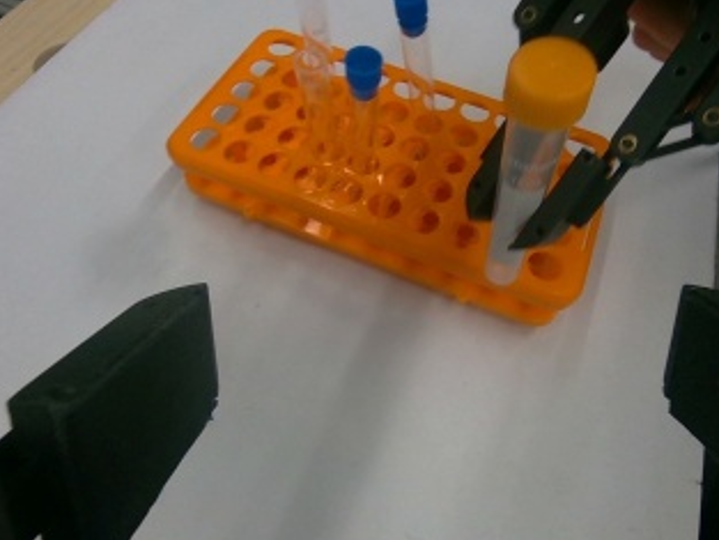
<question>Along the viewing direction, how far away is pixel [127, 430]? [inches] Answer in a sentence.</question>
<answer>Pixel [127, 430] sits about 2.7 inches away.</answer>
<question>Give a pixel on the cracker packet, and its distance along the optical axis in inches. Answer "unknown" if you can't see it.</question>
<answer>unknown</answer>
